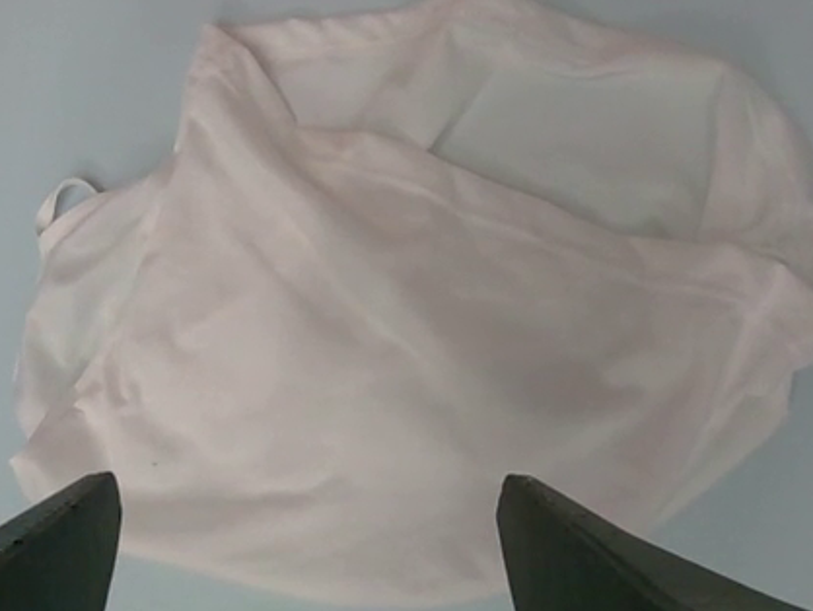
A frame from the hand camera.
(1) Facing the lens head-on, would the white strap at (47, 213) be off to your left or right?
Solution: right
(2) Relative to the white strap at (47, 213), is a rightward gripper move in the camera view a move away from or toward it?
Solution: away from
